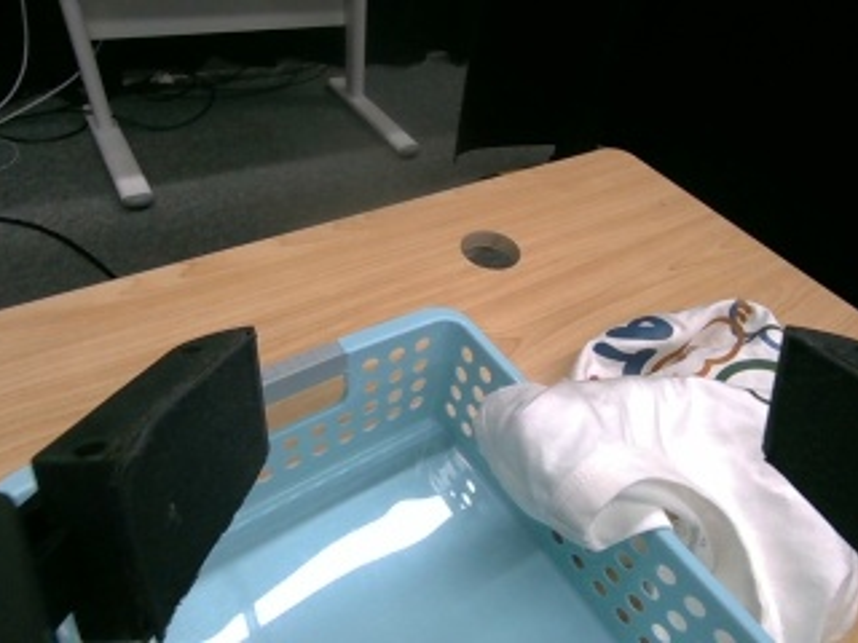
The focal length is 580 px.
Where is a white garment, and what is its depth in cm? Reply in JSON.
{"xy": [609, 451], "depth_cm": 22.7}
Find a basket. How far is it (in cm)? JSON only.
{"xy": [382, 547], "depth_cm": 29.3}
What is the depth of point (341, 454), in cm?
31.4
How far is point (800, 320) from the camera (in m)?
0.480
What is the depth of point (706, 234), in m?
0.547
